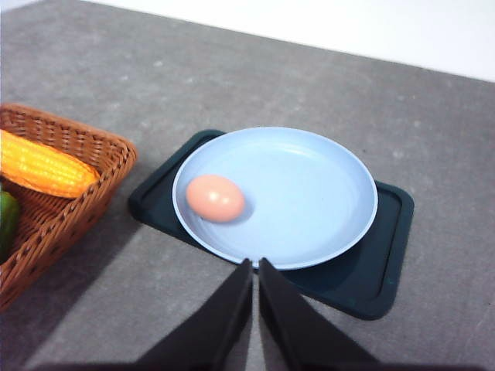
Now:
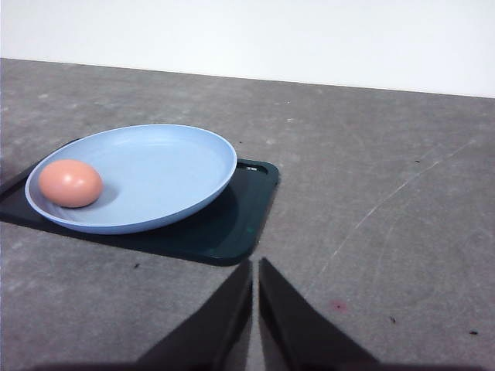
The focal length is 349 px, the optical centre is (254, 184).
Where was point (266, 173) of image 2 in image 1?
[400, 204]
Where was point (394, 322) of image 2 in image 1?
out of view
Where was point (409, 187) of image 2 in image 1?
out of view
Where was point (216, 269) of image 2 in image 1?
[356, 321]
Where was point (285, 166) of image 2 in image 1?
[416, 192]
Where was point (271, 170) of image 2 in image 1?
[407, 201]
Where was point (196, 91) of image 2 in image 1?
[310, 71]
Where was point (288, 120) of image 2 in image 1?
[416, 123]
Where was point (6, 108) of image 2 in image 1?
[126, 77]
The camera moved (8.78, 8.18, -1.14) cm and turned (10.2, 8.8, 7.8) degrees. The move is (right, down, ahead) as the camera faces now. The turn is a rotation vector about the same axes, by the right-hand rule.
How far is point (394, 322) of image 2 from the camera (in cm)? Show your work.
Same point in image 1: out of view, so can't triangulate
Estimated depth ~ 24.5 cm
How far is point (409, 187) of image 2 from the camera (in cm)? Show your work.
Same point in image 1: out of view, so can't triangulate
Estimated depth ~ 38.9 cm
